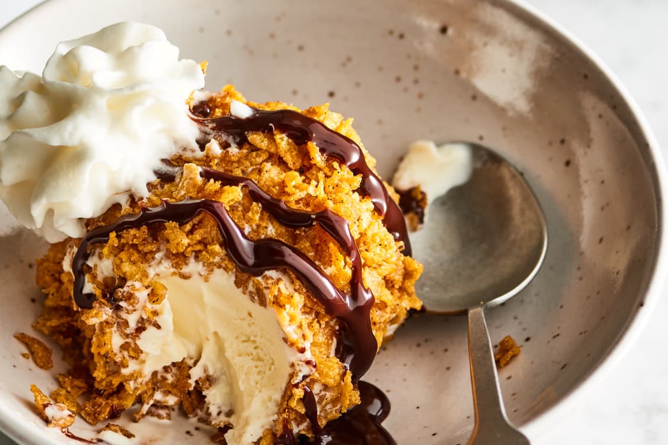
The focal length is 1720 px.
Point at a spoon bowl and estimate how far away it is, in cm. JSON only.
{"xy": [480, 237], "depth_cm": 38.8}
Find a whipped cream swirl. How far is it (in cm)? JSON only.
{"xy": [80, 127], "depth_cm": 35.0}
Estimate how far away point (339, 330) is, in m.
0.351
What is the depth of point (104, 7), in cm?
40.7
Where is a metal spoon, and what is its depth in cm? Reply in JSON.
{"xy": [470, 281], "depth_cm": 37.9}
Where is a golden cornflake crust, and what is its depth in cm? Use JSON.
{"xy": [200, 242], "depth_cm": 34.7}
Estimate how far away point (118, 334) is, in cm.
35.7
